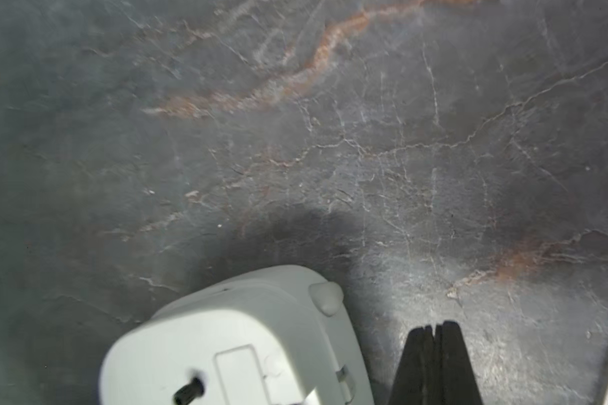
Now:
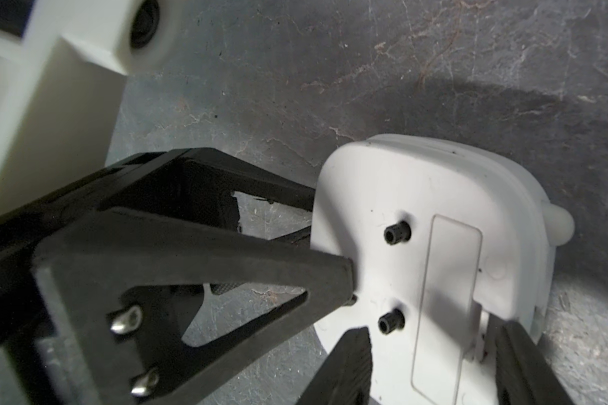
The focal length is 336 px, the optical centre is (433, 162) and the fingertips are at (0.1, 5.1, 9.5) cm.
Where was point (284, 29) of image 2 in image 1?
[66, 170]
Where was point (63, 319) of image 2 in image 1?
out of view
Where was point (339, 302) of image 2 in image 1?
out of view
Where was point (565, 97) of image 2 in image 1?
[366, 242]
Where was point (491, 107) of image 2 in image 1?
[309, 252]
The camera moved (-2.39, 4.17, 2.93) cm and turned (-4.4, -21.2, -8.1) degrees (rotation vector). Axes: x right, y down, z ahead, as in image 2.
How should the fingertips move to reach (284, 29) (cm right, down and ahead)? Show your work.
Match in image 1: (66, 170)
Lens distortion: small, but non-square pixels can throw off triangulation
Depth ≈ 20.5 cm
Right of the camera ≈ -9.1 cm
Down from the camera ≈ -7.6 cm
Offset = (right, down, depth) - fingertips = (-9.1, -7.6, 20.5) - (0.1, 5.1, 9.5) = (-9.2, -12.7, 11.0) cm
Between the fingers? no
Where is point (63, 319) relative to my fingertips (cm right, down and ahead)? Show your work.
Match in image 1: out of view, so can't triangulate
Depth ≈ 8.6 cm
Right of the camera ≈ -9.5 cm
Down from the camera ≈ 3.8 cm
Offset = (right, down, depth) - fingertips = (-9.5, 3.8, 8.6) - (0.1, 5.1, 9.5) = (-9.6, -1.3, -0.9) cm
Between the fingers? no
